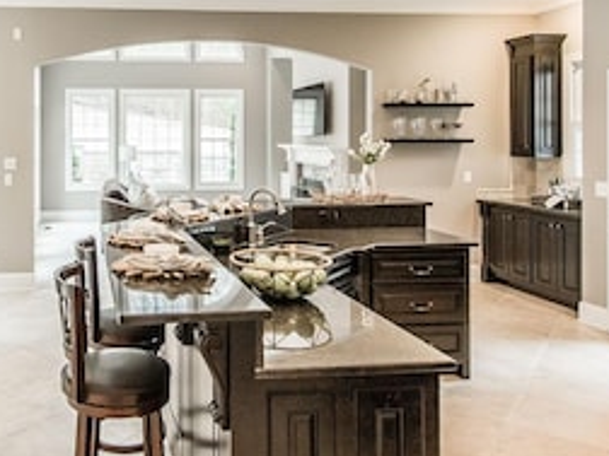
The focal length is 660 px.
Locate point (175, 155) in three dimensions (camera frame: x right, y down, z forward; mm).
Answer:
(-2289, -1265, 11201)

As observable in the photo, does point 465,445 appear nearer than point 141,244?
No

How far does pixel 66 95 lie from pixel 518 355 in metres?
8.33

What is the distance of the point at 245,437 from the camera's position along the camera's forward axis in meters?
2.03

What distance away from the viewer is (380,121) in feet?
23.4

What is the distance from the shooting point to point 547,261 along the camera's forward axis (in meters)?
6.64

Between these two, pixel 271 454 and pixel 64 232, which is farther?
pixel 64 232

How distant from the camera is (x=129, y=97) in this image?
1092 cm

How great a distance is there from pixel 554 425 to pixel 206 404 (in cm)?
236

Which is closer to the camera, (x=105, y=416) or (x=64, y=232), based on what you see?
(x=105, y=416)

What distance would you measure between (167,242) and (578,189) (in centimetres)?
499

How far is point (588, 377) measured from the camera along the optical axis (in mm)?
4875

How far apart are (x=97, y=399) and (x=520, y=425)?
2.56 meters

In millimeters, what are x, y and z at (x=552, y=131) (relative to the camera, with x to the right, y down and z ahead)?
(2279, -993, 7067)

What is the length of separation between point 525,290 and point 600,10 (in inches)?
106

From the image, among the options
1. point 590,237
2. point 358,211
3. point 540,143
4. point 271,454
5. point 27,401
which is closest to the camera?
point 271,454

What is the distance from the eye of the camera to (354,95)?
805 centimetres

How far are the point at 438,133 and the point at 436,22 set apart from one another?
45.7 inches

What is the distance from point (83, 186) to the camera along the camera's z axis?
36.0 ft

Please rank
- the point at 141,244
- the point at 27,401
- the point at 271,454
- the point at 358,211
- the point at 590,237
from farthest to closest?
the point at 590,237 → the point at 358,211 → the point at 27,401 → the point at 141,244 → the point at 271,454

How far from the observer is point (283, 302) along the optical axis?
2.62 m

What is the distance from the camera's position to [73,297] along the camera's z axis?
6.89ft

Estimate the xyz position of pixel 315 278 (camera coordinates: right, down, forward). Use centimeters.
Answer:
(1, 18, 257)
